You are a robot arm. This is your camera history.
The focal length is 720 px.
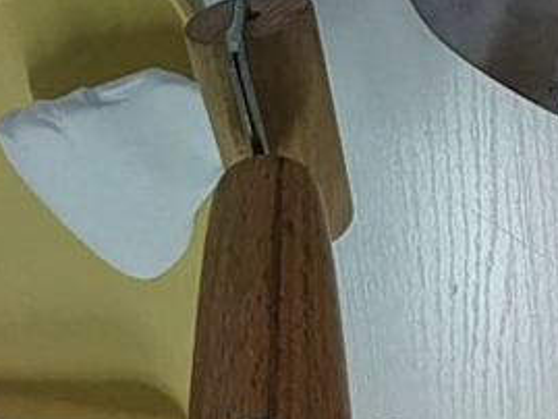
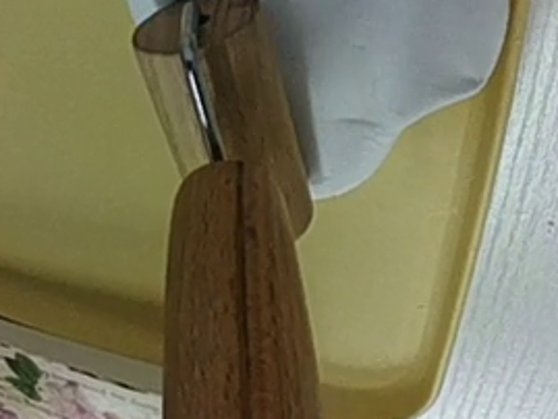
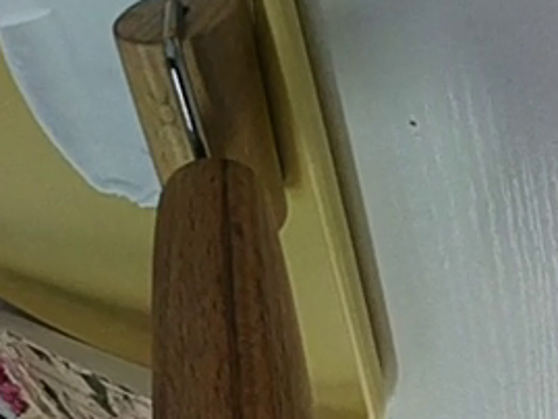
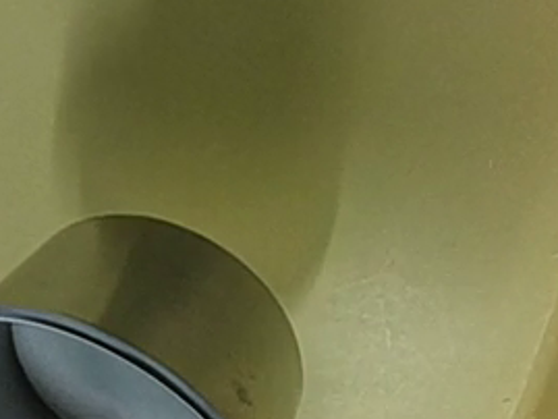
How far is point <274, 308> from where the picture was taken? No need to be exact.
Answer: Around 5 inches.
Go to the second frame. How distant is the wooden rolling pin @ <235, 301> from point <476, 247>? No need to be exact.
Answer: Around 4 inches.
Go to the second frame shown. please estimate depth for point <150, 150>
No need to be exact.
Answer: Around 9 inches.
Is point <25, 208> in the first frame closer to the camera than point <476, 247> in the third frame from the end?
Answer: No.
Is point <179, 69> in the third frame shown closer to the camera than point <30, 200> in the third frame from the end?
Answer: Yes.
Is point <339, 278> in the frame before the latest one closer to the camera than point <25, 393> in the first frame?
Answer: Yes.
